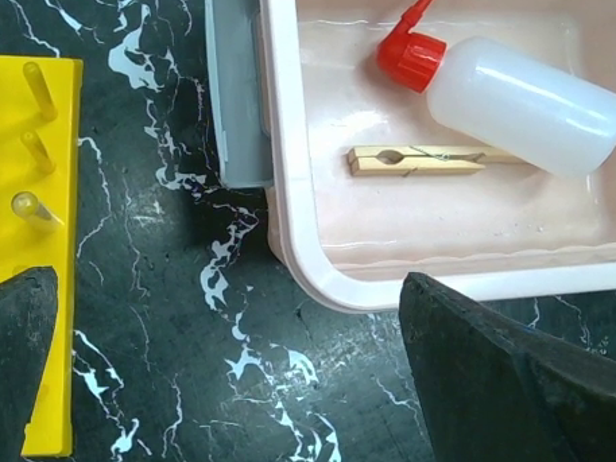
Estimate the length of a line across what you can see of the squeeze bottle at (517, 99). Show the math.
Real size ~ 15.0 cm
Edges: (407, 11), (599, 165)
Apparent size = sqrt((599 - 407)**2 + (165 - 11)**2) = 246 px
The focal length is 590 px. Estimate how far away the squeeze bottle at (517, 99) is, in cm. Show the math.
Distance from the camera = focal length * real size / apparent size = 590 * 15.0 / 246 = 36.0 cm
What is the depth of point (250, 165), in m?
0.263
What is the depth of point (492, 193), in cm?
39.7
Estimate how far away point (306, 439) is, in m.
0.358
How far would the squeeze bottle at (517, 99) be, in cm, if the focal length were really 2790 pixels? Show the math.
Distance from the camera = focal length * real size / apparent size = 2790 * 15.0 / 246 = 170.1 cm
